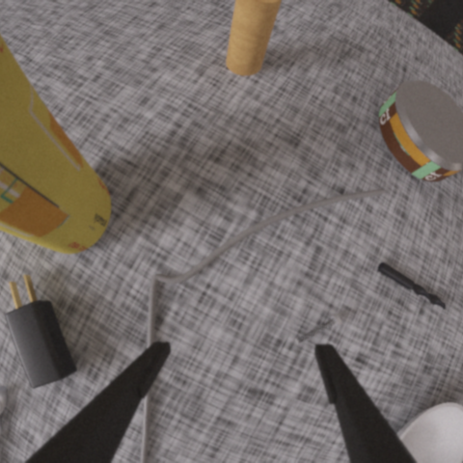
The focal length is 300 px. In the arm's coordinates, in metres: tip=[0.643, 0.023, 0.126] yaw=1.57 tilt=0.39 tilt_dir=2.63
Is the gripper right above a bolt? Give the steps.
Bolt: pixel (320, 328)
Going straight down, the gripper lands at: (230, 334)
Error right in the picture ≈ 0.054 m
Error up in the picture ≈ 0.002 m
Picture right, in the arm's axes = (cos(yaw), sin(yaw)) = (cos(1.57), sin(1.57)) = (0.001, 1.000)
Picture up, in the arm's axes = (-sin(yaw), cos(yaw)) = (-1.000, 0.001)
Move = error right × picture right + error up × picture up = 0.054 × (0.001, 1.000) + 0.002 × (-1.000, 0.001) = (-0.002, 0.054) m
Goal = tip + move = (0.643, 0.023) + (-0.002, 0.054) = (0.641, 0.077) m
Distance to move = √((-0.002)² + 0.054²) = 0.054 m
Lined up (within 0.02 m)? 0.054 ≥ 0.02, so no
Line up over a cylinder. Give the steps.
Cylinder: pixel (250, 35)
Going straight down, the gripper lands at: (230, 334)
Error right in the picture ≈ 0.004 m
Error up in the picture ≈ 0.184 m
Picture right, in the arm's axes = (cos(yaw), sin(yaw)) = (cos(1.57), sin(1.57)) = (0.001, 1.000)
Picture up, in the arm's axes = (-sin(yaw), cos(yaw)) = (-1.000, 0.001)
Move = error right × picture right + error up × picture up = 0.004 × (0.001, 1.000) + 0.184 × (-1.000, 0.001) = (-0.184, 0.004) m
Goal = tip + move = (0.643, 0.023) + (-0.184, 0.004) = (0.459, 0.027) m
Distance to move = √((-0.184)² + 0.004²) = 0.184 m
Lined up already (within 0.02 m)? 0.184 ≥ 0.02, so no
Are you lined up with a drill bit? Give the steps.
Drill bit: pixel (409, 284)
Going straight down, the gripper lands at: (230, 334)
Error right in the picture ≈ 0.122 m
Error up in the picture ≈ 0.027 m
Picture right, in the arm's axes = (cos(yaw), sin(yaw)) = (cos(1.57), sin(1.57)) = (0.001, 1.000)
Picture up, in the arm's axes = (-sin(yaw), cos(yaw)) = (-1.000, 0.001)
Move = error right × picture right + error up × picture up = 0.122 × (0.001, 1.000) + 0.027 × (-1.000, 0.001) = (-0.027, 0.122) m
Goal = tip + move = (0.643, 0.023) + (-0.027, 0.122) = (0.616, 0.145) m
Distance to move = √((-0.027)² + 0.122²) = 0.125 m
Lined up (within 0.02 m)? 0.125 ≥ 0.02, so no
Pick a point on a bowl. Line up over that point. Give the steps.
Bowl: pixel (438, 434)
Going straight down, the gripper lands at: (230, 334)
Error right in the picture ≈ 0.160 m
Error up in the picture ≈ -0.101 m
Picture right, in the arm's axes = (cos(yaw), sin(yaw)) = (cos(1.57), sin(1.57)) = (0.001, 1.000)
Picture up, in the arm's axes = (-sin(yaw), cos(yaw)) = (-1.000, 0.001)
Move = error right × picture right + error up × picture up = 0.160 × (0.001, 1.000) + (-0.101) × (-1.000, 0.001) = (0.101, 0.160) m
Goal = tip + move = (0.643, 0.023) + (0.101, 0.160) = (0.744, 0.183) m
Distance to move = √(0.101² + 0.160²) = 0.189 m
Lined up already (within 0.02 m)? 0.189 ≥ 0.02, so no
